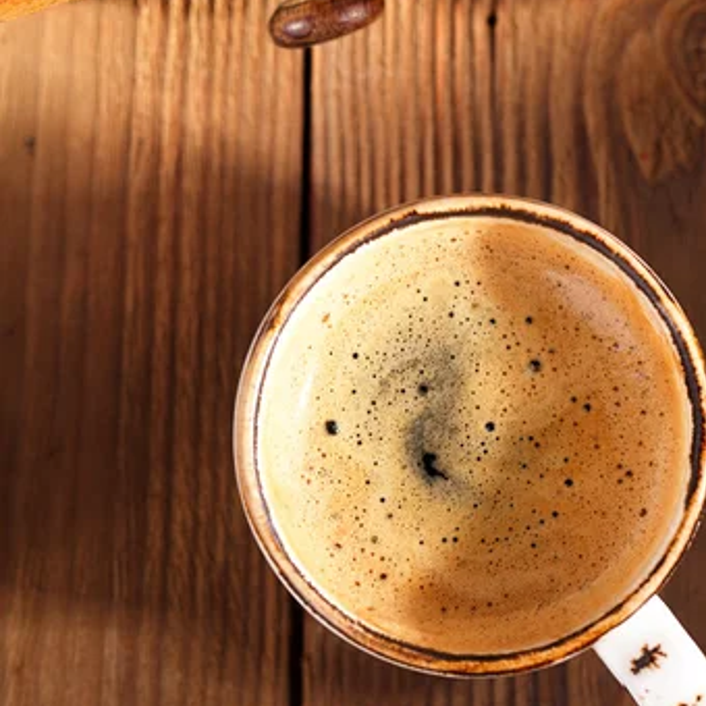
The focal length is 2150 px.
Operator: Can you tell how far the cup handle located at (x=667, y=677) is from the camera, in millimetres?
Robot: 375
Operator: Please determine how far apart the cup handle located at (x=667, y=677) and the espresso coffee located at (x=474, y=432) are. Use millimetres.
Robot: 67
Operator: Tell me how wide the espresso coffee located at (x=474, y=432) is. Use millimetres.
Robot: 84
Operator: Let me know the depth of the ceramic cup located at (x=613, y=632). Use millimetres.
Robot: 378
